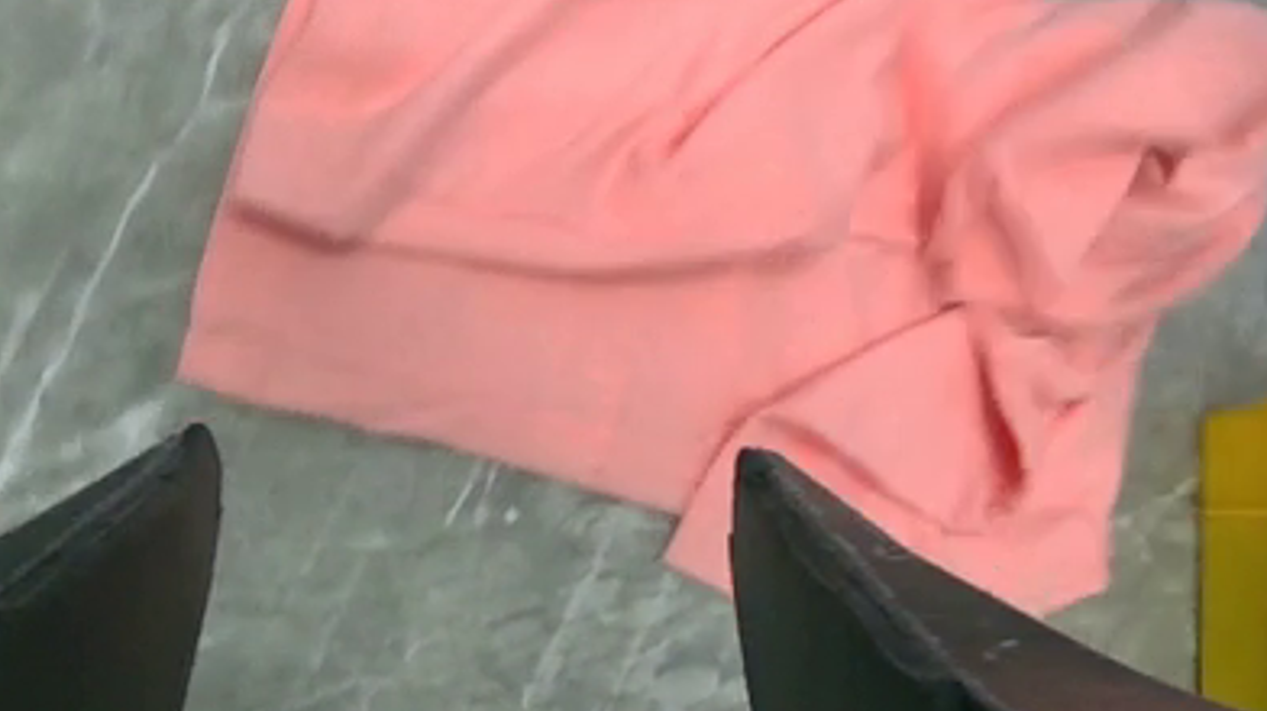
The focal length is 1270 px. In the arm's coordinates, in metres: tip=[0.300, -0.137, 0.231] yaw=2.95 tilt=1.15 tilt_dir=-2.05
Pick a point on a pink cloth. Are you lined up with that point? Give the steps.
Pink cloth: pixel (638, 176)
Going straight down, the gripper lands at: (53, 508)
Error right in the image ~ 0.184 m
Error up in the image ~ 0.120 m
Image right, in the arm's axes = (cos(yaw), sin(yaw)) = (cos(2.95), sin(2.95)) = (-0.982, 0.190)
Image up, in the arm's axes = (-sin(yaw), cos(yaw)) = (-0.190, -0.982)
Move = error right * image right + error up * image up = 0.184 * (-0.982, 0.190) + 0.120 * (-0.190, -0.982) = (-0.203, -0.083) m
Goal = tip + move = (0.300, -0.137) + (-0.203, -0.083) = (0.097, -0.220) m
Distance to move = sqrt((-0.203)**2 + (-0.083)**2) = 0.219 m
Lined up (within 0.02 m)? 0.219 >= 0.02, so no
